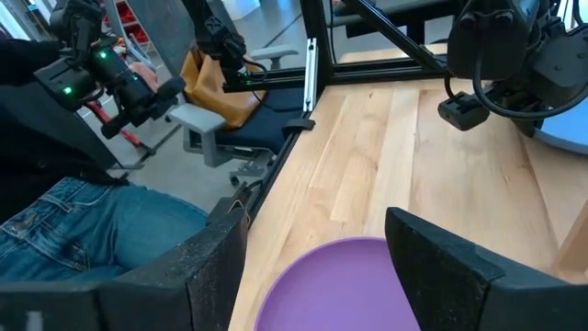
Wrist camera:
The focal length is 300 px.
How far ahead of your fingertips is the purple plate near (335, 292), counting only the way the gripper faces, in centimeters?
=> ~14.0 cm
Camera view: the purple plate left or right of the gripper?
=> Right
Q: Based on the wrist camera image, which vertical direction must the end effector shift to point directly at the purple plate?
=> Down
